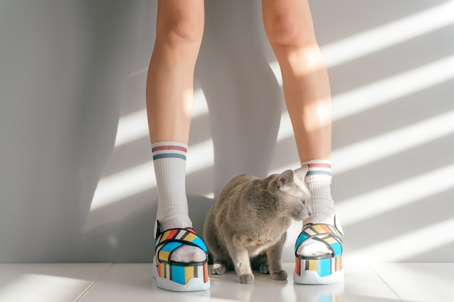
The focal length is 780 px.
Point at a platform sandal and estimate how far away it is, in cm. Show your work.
Position in the image: (175, 269)
Opposite edges: (158, 221), (190, 290)
Size in the image = √((190 − 158)² + (290 − 221)²) = 76 px
Physical size ≈ 16.3 cm
Distance = focal length × physical size ÷ size in the image = 780 × 16.3 ÷ 76 = 167.3 cm
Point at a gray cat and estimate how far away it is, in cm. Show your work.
Position in the image: (254, 222)
Opposite edges: (215, 273), (304, 166)
Size in the image = √((304 − 215)² + (273 − 166)²) = 139 px
Physical size ≈ 31.4 cm
Distance = focal length × physical size ÷ size in the image = 780 × 31.4 ÷ 139 = 176.2 cm
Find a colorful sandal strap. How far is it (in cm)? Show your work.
Position in the image: (176, 242)
Opposite edges: (156, 247), (202, 240)
Size in the image = √((202 − 156)² + (247 − 240)²) = 47 px
Physical size ≈ 10.3 cm
Distance = focal length × physical size ÷ size in the image = 780 × 10.3 ÷ 47 = 170.9 cm
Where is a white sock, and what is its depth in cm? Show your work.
Position in the image: (173, 193)
Opposite edges: (164, 141), (185, 261)
Size in the image = √((185 − 164)² + (261 − 141)²) = 122 px
Physical size ≈ 28.1 cm
Distance = focal length × physical size ÷ size in the image = 780 × 28.1 ÷ 122 = 179.7 cm
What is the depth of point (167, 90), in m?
1.816
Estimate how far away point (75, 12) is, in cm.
205.2
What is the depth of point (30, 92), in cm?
205.4
